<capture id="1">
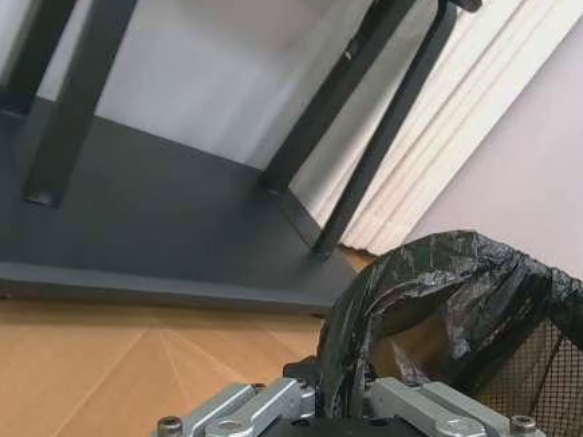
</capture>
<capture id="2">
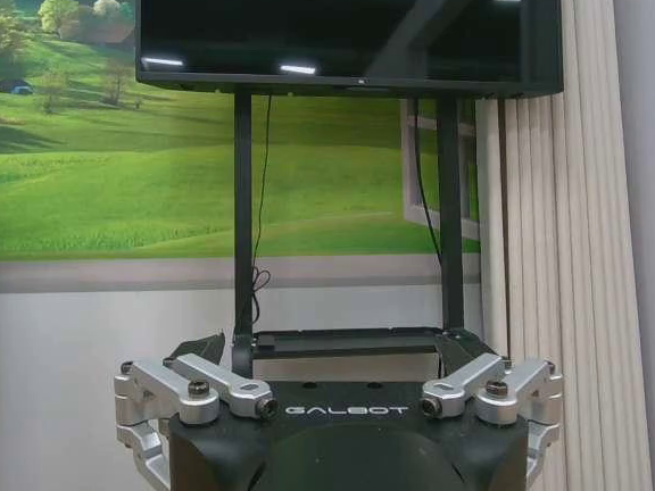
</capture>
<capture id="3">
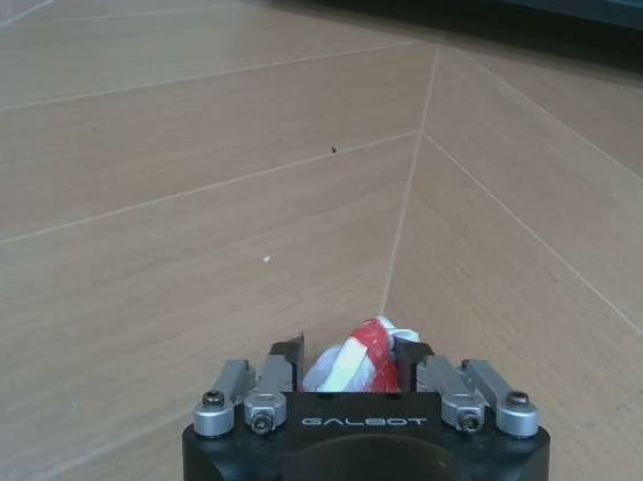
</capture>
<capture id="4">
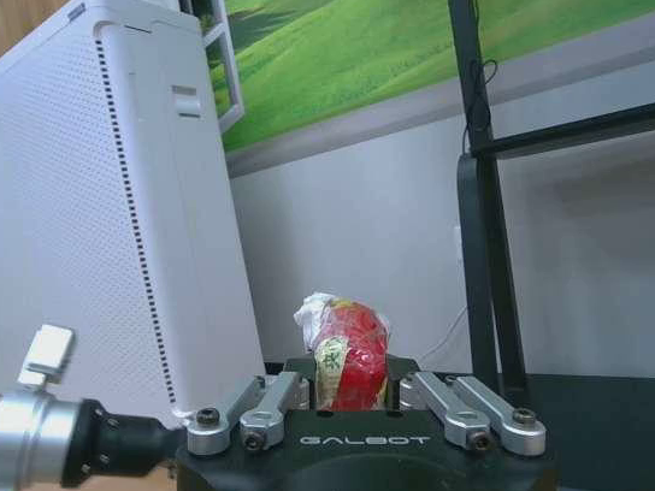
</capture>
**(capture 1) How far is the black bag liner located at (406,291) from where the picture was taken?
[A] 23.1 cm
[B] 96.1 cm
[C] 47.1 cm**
A

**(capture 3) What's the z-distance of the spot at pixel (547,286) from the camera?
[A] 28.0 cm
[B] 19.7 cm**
A

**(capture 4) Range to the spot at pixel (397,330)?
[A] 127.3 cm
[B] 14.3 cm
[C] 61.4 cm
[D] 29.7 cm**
A

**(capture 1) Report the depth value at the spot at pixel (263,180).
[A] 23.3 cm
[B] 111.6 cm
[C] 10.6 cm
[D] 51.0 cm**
B

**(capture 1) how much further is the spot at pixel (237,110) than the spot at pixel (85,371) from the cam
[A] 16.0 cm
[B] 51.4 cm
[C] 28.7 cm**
B

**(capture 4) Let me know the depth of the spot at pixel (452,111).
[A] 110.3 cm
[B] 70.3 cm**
A

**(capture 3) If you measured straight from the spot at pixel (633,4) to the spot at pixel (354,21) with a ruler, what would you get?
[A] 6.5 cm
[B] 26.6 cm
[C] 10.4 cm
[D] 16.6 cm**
B

